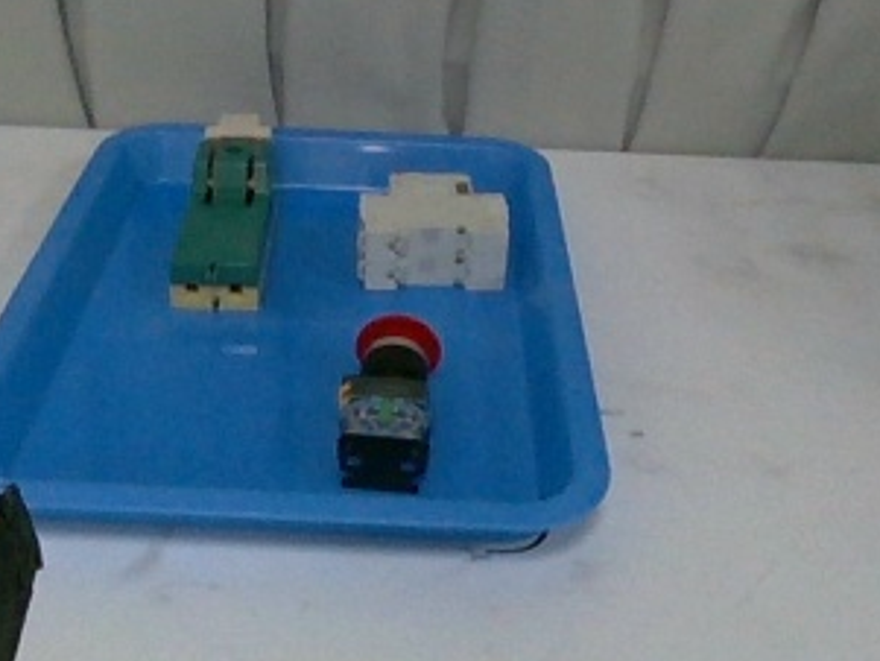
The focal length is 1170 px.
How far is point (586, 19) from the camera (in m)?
0.692
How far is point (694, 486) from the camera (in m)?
0.487
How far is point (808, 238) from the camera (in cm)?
67.3
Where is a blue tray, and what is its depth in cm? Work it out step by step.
Pixel: (121, 422)
Opposite edges: (4, 312), (584, 350)
Span in the image = √((584 - 4)² + (350 - 312)²) = 581 px
True span ≈ 26.0 cm
Depth = focal length · true span / span in the image = 1170 · 26.0 / 581 = 52.4 cm
